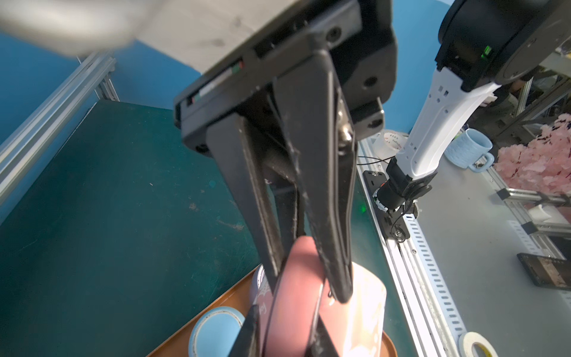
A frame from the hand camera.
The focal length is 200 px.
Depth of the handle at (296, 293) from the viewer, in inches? Depth: 3.0 inches.
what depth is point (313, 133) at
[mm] 70 millimeters from the camera.
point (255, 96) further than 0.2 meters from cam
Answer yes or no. no
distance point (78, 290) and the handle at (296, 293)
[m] Close to 0.412 meters.
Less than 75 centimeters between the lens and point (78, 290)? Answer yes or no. yes
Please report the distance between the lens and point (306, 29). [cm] That's 6.5 centimeters.
